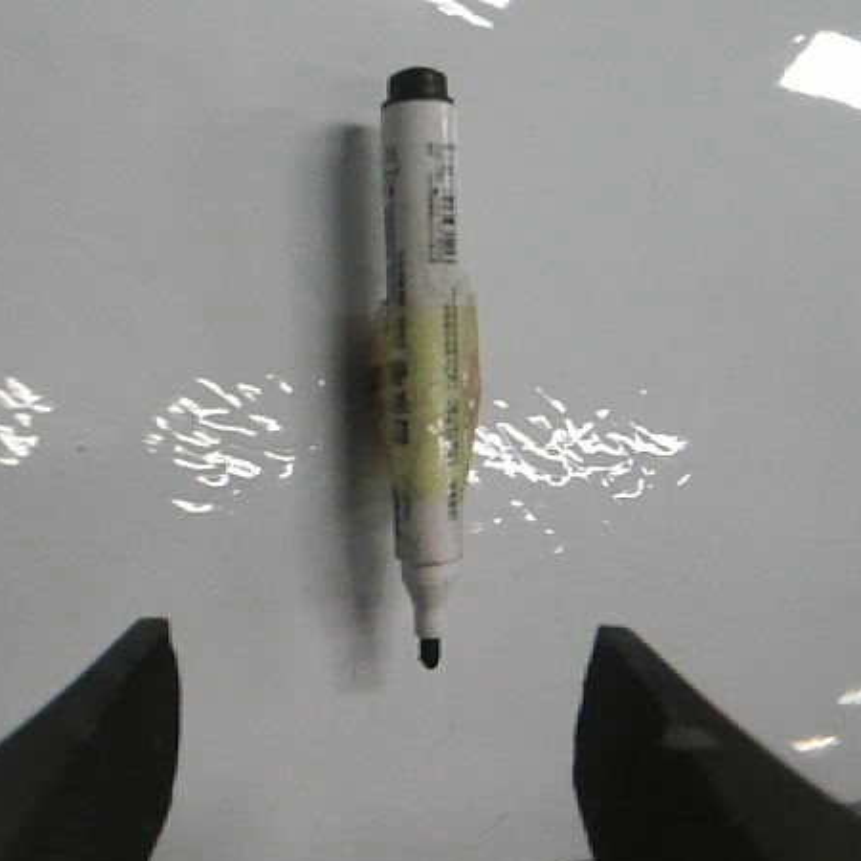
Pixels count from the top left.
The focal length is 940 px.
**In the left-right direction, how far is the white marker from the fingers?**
right: 0.010 meters

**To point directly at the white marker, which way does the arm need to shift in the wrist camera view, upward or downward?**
up

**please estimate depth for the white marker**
approximately 0.200 meters

